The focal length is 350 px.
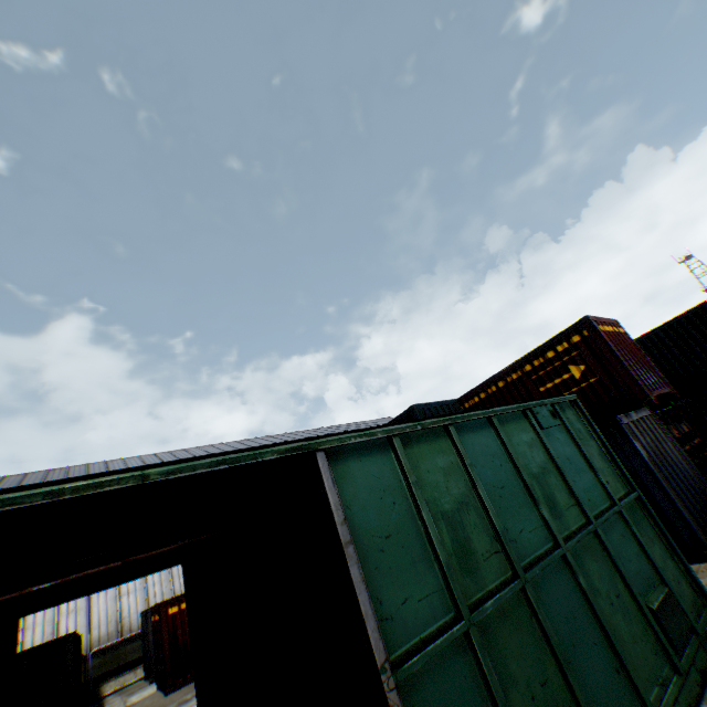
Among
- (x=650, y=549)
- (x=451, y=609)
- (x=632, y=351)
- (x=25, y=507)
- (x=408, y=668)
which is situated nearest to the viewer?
(x=25, y=507)

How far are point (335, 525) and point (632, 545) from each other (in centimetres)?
441

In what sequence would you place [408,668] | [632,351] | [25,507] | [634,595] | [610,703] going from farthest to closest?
[632,351], [634,595], [610,703], [408,668], [25,507]

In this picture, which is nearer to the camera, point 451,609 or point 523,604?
point 451,609

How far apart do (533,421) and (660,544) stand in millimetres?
2503

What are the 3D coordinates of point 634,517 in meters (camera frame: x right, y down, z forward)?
(4.00, 2.33, 5.02)

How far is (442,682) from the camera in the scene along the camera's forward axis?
2508 millimetres

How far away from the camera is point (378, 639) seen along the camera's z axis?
7.88 ft

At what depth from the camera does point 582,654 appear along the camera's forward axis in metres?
3.26

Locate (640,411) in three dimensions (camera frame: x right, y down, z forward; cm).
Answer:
(739, 149, 911)

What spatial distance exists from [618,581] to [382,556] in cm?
327

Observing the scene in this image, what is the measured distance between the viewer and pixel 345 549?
262cm

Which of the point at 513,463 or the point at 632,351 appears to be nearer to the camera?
the point at 513,463

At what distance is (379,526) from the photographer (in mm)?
2922

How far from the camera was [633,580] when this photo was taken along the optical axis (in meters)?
4.23

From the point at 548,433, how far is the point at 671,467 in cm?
571

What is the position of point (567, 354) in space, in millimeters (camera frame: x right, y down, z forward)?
(6817, 18, 11273)

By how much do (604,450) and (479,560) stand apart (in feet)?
12.3

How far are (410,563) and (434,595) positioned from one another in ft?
0.99

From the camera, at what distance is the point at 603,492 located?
4973 millimetres

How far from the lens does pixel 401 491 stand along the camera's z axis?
3.23m

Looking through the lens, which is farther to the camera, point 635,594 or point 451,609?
point 635,594

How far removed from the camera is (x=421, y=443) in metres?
3.68
